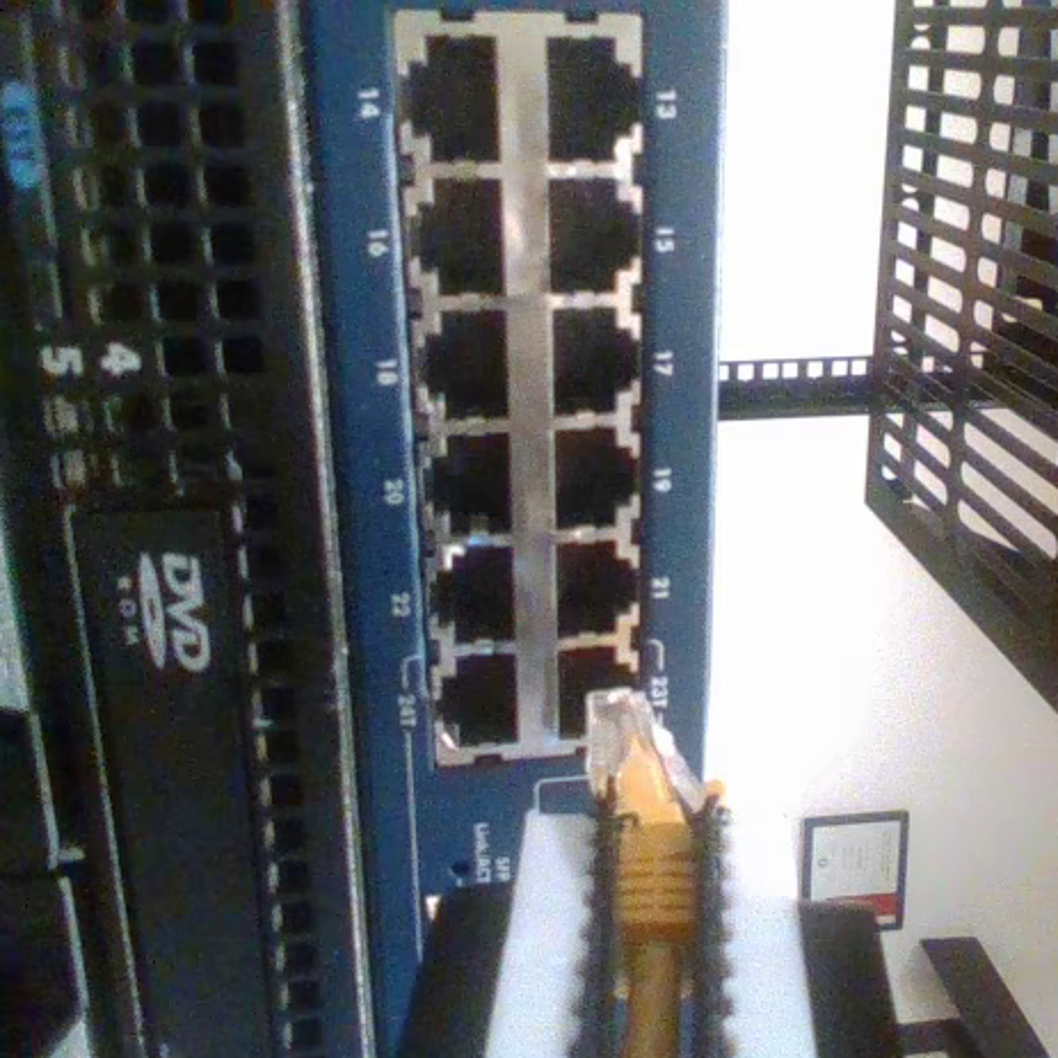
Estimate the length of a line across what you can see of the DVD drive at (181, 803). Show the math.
Physical span ≈ 1.4 cm
Edge pixels: (113, 810), (249, 797)
Span in the image = sqrt((249 - 113)^2 + (810 - 797)^2) = 137 px
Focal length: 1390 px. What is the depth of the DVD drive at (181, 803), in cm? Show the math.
Depth = focal length * physical span / span in the image = 1390 * 1.4 / 137 = 14.2 cm
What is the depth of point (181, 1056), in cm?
16.9
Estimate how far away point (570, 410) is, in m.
0.161
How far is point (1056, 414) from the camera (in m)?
0.423
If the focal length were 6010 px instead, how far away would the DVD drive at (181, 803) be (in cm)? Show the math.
Depth = focal length * physical span / span in the image = 6010 * 1.4 / 137 = 61.4 cm
